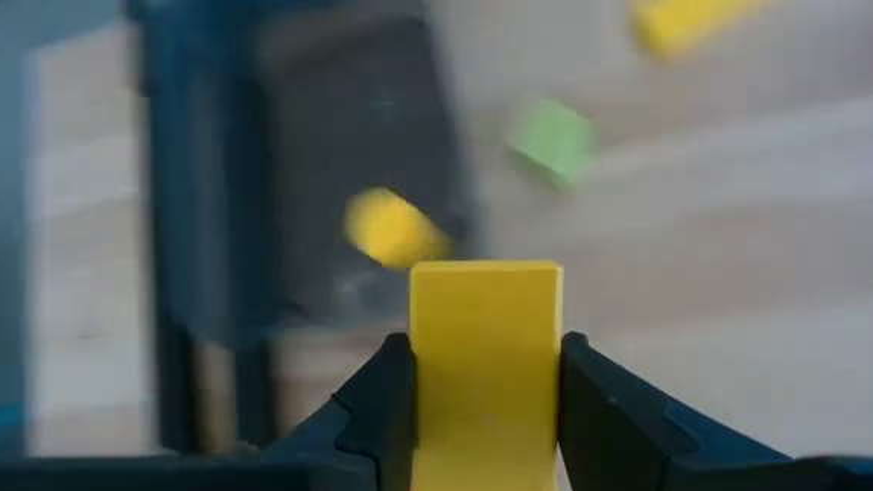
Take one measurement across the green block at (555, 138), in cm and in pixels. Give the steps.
Real span ≈ 3.2 cm
Endpoints: (538, 165), (574, 112)
Apparent span = √((574 − 538)² + (165 − 112)²) = 64 px
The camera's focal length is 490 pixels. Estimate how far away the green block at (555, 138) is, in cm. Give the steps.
Distance from the camera = focal length × real span / apparent span = 490 × 3.2 / 64 = 24.5 cm
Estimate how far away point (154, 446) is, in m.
0.280
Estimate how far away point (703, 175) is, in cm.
24.8
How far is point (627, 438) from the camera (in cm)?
6.8
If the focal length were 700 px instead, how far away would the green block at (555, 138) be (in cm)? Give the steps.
Distance from the camera = focal length × real span / apparent span = 700 × 3.2 / 64 = 35.0 cm
